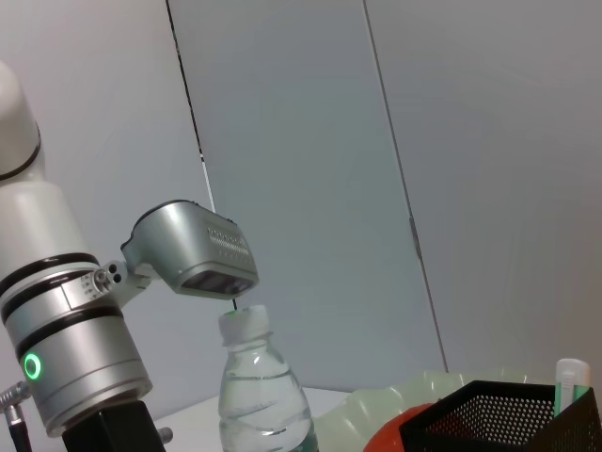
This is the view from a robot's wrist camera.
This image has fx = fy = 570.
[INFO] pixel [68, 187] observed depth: 826 mm.
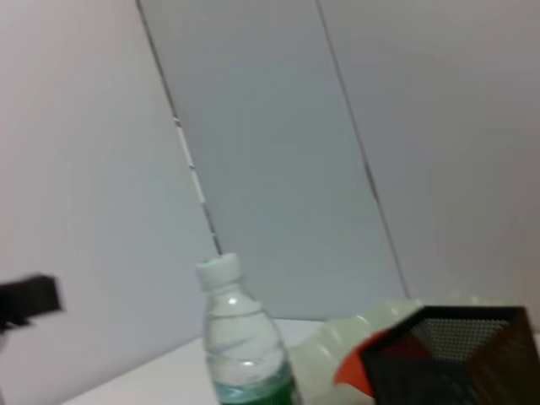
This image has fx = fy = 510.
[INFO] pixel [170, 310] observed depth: 898 mm.
